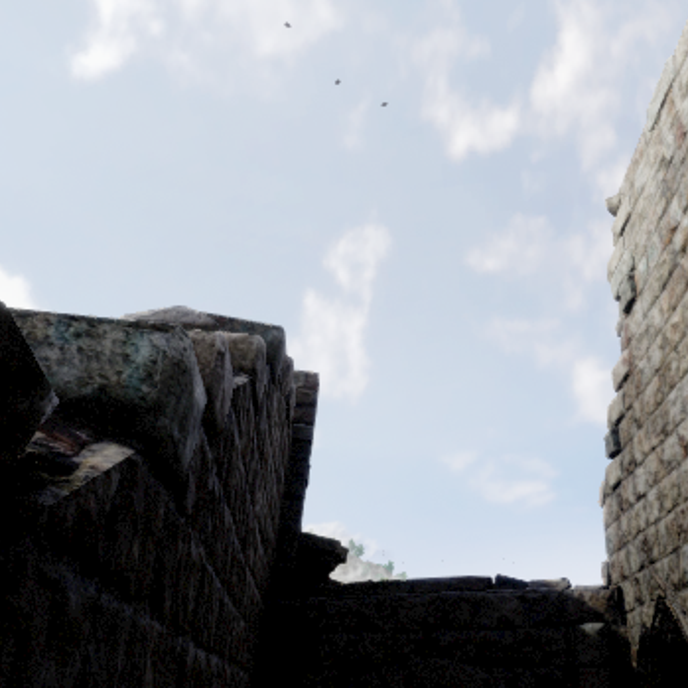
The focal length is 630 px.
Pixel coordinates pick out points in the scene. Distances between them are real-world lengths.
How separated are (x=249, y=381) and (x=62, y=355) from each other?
8.52 feet

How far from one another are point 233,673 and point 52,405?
575 centimetres

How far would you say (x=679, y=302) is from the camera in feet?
21.0

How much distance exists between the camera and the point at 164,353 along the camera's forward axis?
2375 mm

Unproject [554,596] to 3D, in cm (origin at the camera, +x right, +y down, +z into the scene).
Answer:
(276, 334, 759)

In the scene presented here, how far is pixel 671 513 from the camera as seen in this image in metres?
6.05

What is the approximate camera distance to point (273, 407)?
23.4 ft

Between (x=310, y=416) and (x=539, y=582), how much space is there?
4759 millimetres

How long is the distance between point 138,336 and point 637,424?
6.65m

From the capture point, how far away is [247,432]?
514cm

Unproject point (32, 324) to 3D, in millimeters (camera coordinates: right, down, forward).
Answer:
(-1017, -33, 2389)

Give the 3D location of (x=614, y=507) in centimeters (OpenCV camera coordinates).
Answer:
(370, 225, 797)

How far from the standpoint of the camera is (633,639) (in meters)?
6.77

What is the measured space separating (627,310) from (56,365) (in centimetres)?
742

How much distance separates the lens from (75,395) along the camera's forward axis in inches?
89.4

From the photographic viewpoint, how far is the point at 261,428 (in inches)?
247

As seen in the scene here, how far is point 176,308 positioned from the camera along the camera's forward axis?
405 centimetres
